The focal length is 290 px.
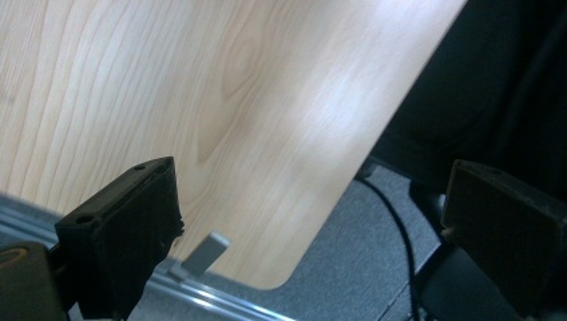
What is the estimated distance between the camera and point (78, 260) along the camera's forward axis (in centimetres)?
5.9

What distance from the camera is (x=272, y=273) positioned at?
0.902ft

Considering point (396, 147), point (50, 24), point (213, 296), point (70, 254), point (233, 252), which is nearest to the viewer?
point (70, 254)

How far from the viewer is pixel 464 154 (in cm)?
31.8

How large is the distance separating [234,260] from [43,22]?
23.3 centimetres

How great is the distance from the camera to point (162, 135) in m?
0.228

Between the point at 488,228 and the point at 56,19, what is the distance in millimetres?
269

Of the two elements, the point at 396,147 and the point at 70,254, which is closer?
the point at 70,254

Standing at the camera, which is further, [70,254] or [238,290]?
[238,290]

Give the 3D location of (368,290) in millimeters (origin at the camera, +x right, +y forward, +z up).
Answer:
(304, 1037, -467)

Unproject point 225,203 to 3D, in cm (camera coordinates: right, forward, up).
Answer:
(-5.0, 24.9, -3.7)

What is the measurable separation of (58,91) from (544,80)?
0.396 metres

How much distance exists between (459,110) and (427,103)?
0.106 feet

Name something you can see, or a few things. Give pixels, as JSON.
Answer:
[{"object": "cable", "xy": [396, 220]}]

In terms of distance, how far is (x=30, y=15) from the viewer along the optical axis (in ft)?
0.645

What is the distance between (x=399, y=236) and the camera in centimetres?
97.3

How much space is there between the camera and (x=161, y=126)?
0.226m

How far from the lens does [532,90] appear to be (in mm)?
259
